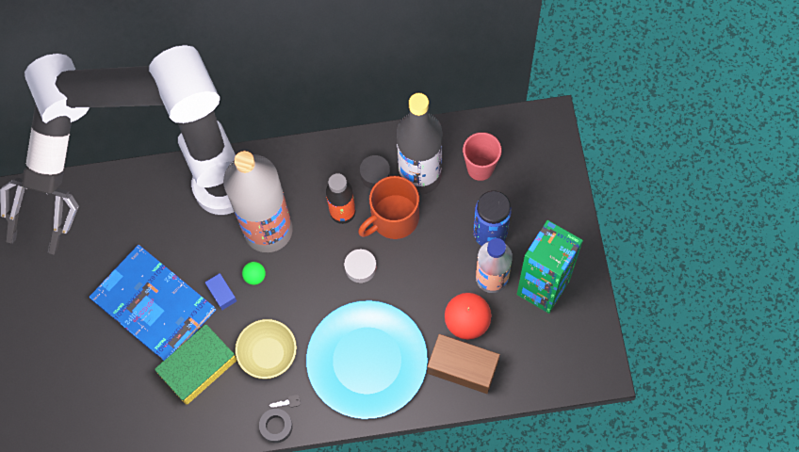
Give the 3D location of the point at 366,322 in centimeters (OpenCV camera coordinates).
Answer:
(-5.8, 16.6, 220.8)

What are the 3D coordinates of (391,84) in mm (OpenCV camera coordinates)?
(-18, -314, 2837)

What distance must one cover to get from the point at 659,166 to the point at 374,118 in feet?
2.52

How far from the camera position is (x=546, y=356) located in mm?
2187

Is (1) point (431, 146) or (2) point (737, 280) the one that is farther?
(2) point (737, 280)

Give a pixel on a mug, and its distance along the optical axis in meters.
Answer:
[393,208], 2.283 meters

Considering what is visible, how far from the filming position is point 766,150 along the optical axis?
3257 mm

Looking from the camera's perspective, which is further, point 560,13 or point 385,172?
point 560,13

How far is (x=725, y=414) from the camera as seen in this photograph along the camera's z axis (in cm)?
302.5

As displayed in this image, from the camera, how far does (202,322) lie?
221.8 centimetres

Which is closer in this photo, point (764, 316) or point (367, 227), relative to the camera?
point (367, 227)

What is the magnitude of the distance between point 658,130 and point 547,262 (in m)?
1.36

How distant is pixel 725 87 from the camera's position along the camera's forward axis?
3321 mm

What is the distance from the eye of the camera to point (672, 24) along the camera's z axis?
338.7 centimetres

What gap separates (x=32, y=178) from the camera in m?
2.09

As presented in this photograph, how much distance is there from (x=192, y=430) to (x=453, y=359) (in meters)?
0.46

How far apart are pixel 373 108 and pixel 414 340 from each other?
2.908 feet

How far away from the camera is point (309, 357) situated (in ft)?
7.16
